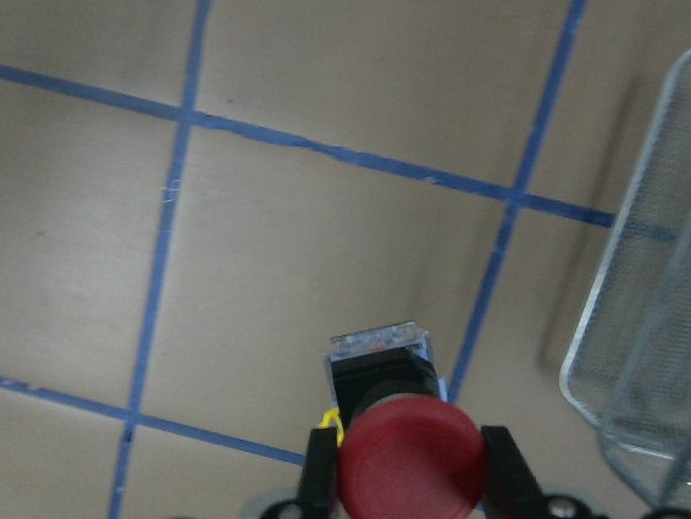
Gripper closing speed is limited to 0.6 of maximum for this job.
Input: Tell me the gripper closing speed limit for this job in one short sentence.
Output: The gripper closing speed is limited to 0.6 of maximum.
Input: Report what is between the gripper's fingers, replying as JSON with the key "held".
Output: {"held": "red round object"}
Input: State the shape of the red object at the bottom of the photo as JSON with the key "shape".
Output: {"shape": "round"}
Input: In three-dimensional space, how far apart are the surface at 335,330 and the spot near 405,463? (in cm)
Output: 29.0 centimetres.
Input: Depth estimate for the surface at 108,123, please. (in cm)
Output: 40.8 centimetres.
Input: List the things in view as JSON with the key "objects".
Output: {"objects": ["red round object", "black gripper fingers", "wire mesh basket", "blue lines", "beige surface"]}
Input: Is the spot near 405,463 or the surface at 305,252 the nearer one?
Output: The spot near 405,463.
